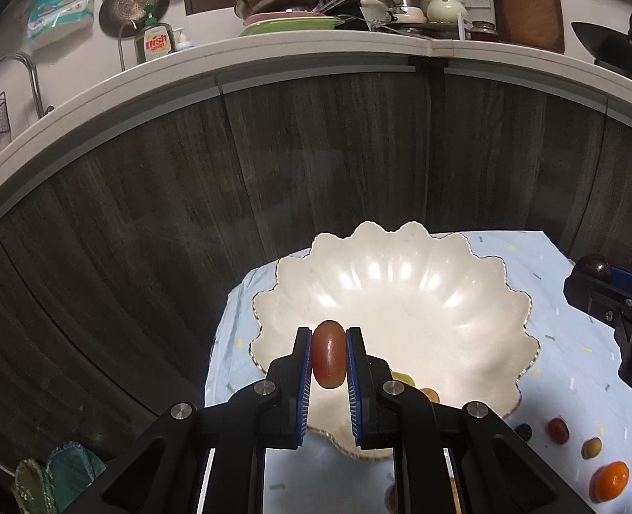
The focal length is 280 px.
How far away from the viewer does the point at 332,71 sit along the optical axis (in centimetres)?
36.9

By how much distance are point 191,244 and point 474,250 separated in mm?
439

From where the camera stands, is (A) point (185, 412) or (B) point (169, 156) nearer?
(A) point (185, 412)

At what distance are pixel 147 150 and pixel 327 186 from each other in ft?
1.002

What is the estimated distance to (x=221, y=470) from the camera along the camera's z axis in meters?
0.043

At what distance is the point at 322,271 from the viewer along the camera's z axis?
333mm

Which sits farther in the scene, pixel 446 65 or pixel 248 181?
pixel 446 65

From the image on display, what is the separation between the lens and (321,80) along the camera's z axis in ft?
1.210

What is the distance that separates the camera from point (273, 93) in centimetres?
34.4

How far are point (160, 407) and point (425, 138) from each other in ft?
2.835

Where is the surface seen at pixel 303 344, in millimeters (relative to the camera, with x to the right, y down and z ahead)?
(-5, 34, 103)

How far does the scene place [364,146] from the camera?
1.571 ft

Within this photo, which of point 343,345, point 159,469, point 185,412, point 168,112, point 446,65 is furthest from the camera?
point 446,65

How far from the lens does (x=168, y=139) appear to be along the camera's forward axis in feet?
0.977

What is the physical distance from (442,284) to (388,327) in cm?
9.0

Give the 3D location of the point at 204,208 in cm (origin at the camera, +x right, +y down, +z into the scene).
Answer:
(-16.3, -7.0, 37.3)

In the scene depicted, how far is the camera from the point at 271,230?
0.458 meters

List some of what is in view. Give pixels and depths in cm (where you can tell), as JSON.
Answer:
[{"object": "small red oval tomato", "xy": [329, 359], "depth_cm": 10.4}, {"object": "small tan fruit", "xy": [429, 393]}, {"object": "white counter", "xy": [331, 50], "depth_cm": 33.1}, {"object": "white scalloped bowl", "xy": [421, 293], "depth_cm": 32.7}, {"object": "small brown fruit", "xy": [591, 447]}]
